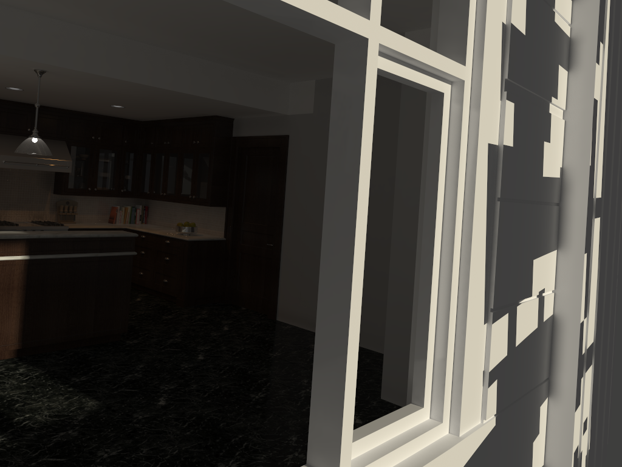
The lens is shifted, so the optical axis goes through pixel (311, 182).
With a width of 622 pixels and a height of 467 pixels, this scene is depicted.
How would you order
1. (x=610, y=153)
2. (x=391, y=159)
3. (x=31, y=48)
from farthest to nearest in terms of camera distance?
(x=391, y=159) → (x=31, y=48) → (x=610, y=153)

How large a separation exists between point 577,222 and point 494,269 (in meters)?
1.01

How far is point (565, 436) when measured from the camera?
3.23 metres

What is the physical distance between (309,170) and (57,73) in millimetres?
2910

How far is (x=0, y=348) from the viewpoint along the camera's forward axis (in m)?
4.58

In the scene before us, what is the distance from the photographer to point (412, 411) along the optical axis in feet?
7.69

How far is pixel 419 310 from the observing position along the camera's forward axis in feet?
8.00

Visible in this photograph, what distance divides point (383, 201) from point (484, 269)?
3.18 m

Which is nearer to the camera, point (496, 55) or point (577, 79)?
point (496, 55)

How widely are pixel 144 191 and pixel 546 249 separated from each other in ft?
22.1

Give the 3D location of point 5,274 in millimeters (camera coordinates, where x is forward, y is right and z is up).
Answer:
(4588, -2617, -784)

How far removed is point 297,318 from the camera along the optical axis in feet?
21.3

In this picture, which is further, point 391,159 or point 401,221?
point 391,159

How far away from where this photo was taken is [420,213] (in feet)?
8.56

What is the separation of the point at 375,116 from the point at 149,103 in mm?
2811

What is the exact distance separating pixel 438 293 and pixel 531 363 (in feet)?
3.38

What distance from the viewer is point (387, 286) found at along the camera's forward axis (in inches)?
222

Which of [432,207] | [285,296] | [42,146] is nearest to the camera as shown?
[432,207]

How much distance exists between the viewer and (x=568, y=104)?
3323mm

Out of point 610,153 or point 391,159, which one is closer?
point 610,153

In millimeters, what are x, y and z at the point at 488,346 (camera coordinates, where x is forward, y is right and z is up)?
(2581, 855, -786)

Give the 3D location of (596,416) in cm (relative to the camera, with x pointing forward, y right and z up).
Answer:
(370, 197, -161)

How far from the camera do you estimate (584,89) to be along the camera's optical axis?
327 cm
